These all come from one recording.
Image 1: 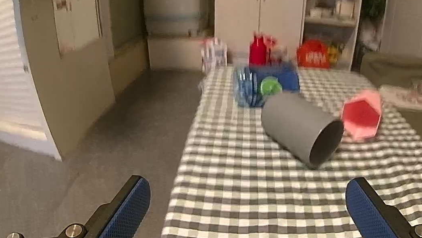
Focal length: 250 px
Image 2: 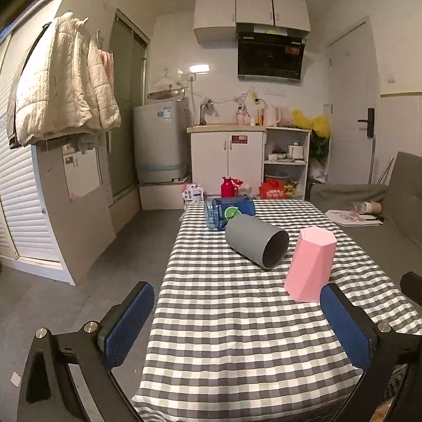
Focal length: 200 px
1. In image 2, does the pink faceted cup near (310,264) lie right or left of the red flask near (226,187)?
Right.
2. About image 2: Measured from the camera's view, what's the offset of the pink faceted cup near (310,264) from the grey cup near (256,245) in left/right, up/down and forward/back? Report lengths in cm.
Right: 6 centimetres; down: 2 centimetres; back: 7 centimetres.
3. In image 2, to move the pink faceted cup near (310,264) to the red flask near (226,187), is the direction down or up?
Up.
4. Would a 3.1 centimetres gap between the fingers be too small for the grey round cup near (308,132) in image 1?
Yes.
